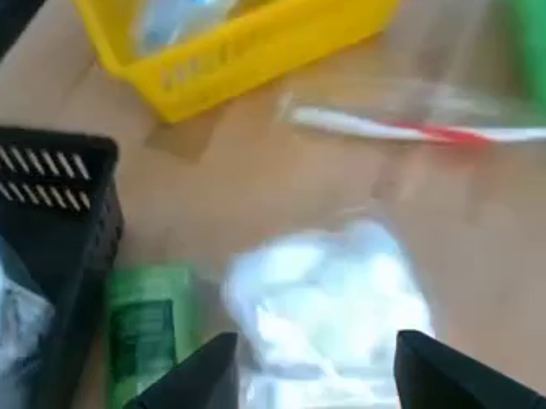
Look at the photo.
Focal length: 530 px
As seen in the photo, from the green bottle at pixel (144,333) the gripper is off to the right.
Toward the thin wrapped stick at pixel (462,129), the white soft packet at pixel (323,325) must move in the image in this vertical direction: up.
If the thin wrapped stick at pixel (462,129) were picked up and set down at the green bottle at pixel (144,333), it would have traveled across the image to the left.
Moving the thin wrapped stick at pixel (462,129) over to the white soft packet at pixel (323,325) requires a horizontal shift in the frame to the left.
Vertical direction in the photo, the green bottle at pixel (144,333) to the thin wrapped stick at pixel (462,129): up.
